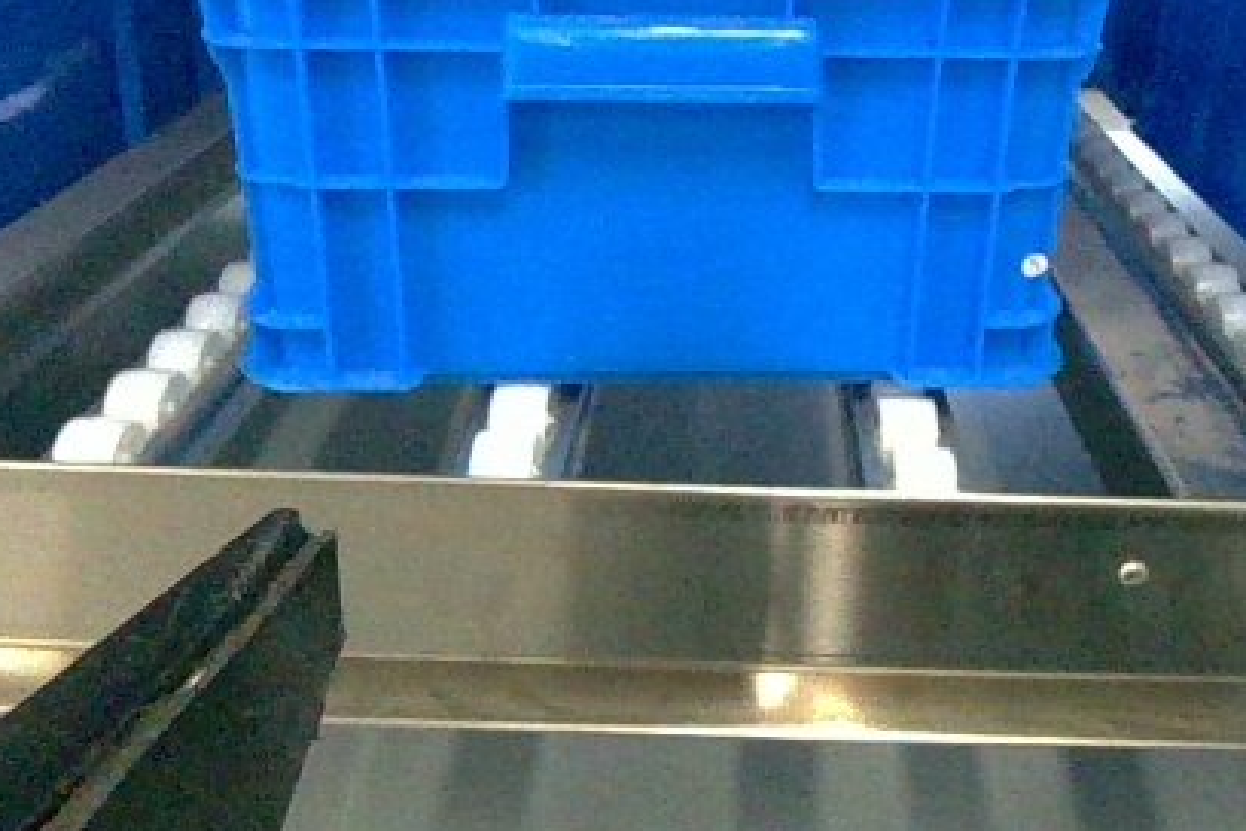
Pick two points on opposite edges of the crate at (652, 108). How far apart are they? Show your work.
Physical size ~ 29.3 cm
Opposite edges: (230, 111), (1077, 106)
Apparent size = sqrt((1077 - 230)**2 + (111 - 106)**2) = 847 px
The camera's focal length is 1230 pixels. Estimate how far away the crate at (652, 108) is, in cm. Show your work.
Distance from the camera = focal length * physical size / apparent size = 1230 * 29.3 / 847 = 42.5 cm
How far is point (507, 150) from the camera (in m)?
0.421
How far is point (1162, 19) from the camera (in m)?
0.774
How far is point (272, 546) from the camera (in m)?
0.096
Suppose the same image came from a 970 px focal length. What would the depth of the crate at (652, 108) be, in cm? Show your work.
Distance from the camera = focal length * physical size / apparent size = 970 * 29.3 / 847 = 33.6 cm
